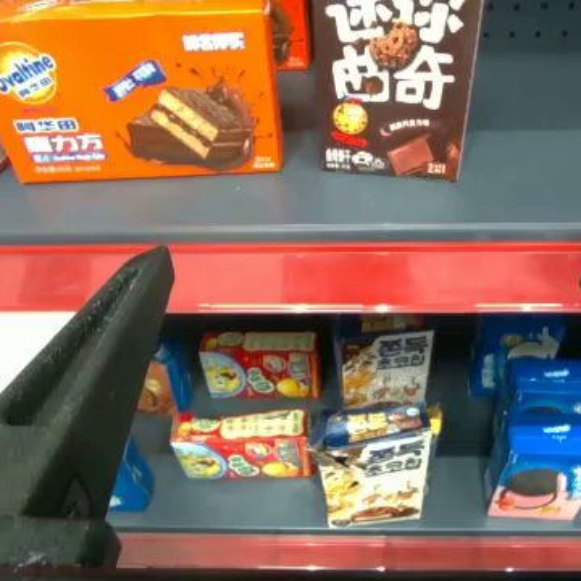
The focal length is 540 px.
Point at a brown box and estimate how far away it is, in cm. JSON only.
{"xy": [394, 47], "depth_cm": 29.2}
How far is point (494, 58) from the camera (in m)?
0.50
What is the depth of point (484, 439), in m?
0.65
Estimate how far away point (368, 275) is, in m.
0.30
